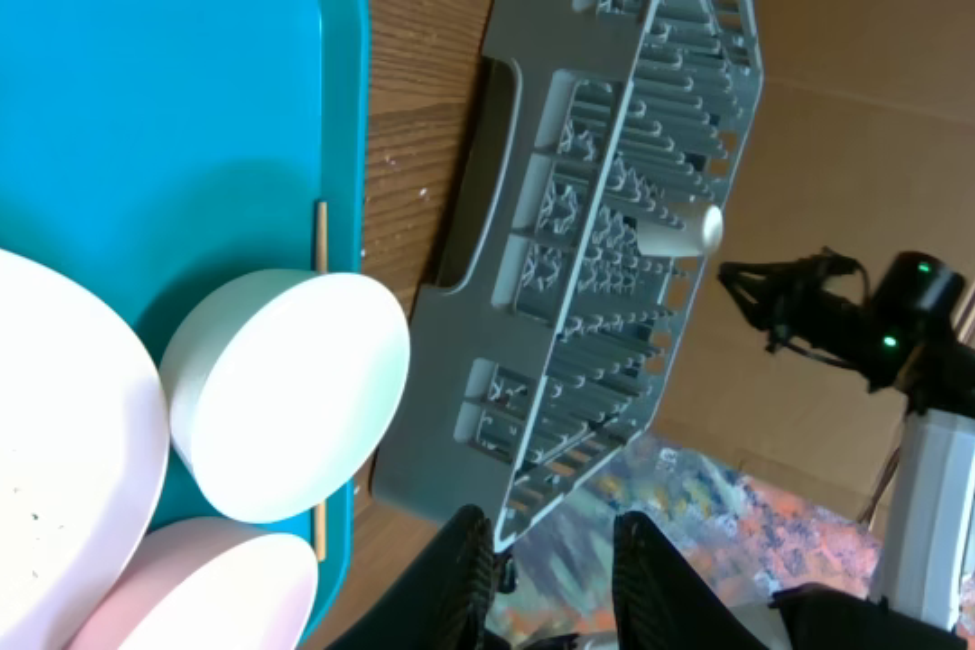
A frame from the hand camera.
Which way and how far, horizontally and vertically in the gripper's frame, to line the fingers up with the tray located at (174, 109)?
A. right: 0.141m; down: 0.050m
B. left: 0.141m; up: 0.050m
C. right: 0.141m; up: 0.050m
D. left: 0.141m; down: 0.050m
B
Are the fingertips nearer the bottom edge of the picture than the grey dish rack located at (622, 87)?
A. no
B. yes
B
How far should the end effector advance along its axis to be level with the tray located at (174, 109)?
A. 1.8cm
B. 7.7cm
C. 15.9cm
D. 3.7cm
C
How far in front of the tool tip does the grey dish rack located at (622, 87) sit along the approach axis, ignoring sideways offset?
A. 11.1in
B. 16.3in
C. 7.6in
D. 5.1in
A
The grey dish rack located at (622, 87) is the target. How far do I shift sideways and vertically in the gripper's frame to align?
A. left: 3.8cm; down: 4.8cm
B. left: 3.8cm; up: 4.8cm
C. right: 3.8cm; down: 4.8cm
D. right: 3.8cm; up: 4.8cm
D
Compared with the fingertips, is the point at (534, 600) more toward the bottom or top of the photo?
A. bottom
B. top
A
